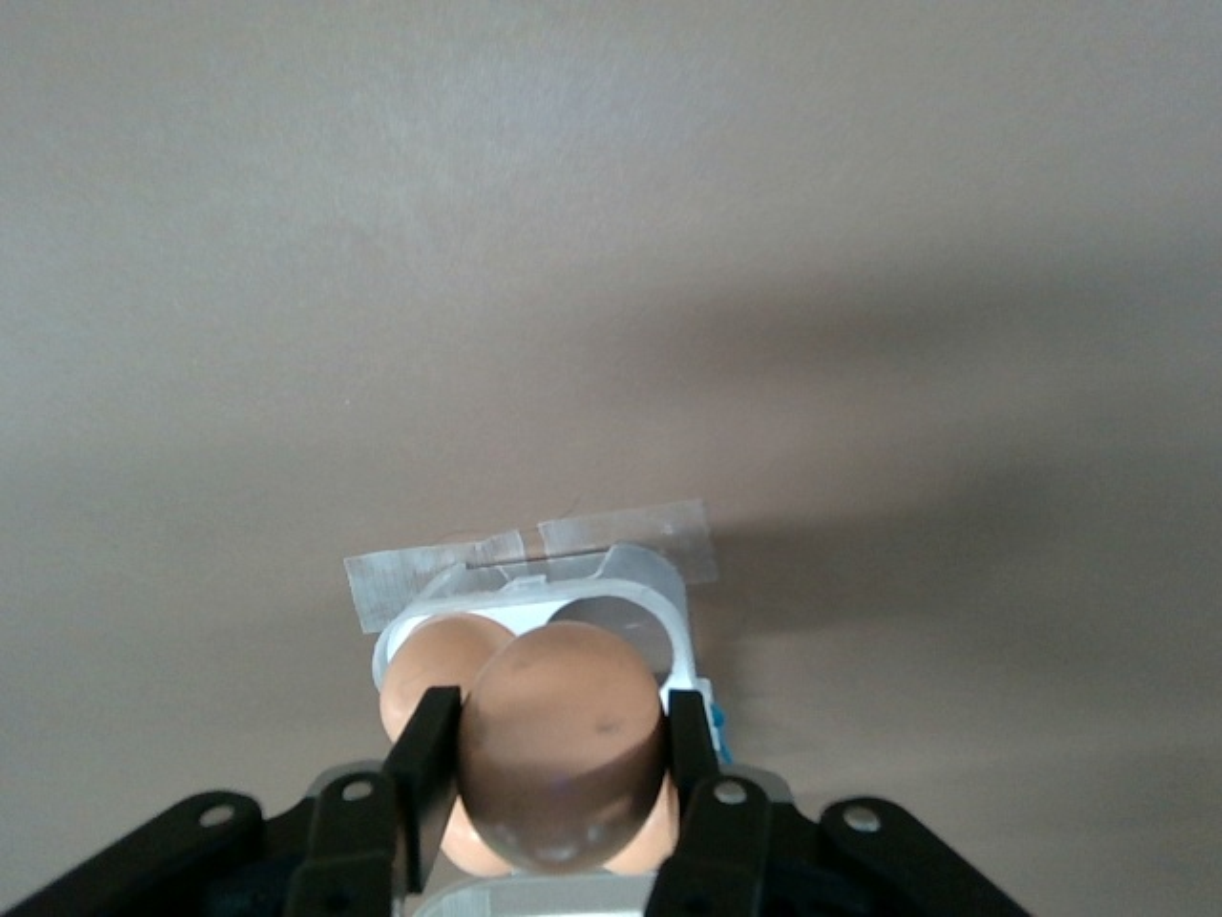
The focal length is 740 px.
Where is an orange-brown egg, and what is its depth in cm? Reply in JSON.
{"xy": [562, 746], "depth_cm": 13.9}
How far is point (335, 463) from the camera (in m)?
0.255
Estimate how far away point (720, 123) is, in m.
0.211
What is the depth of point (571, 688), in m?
0.147
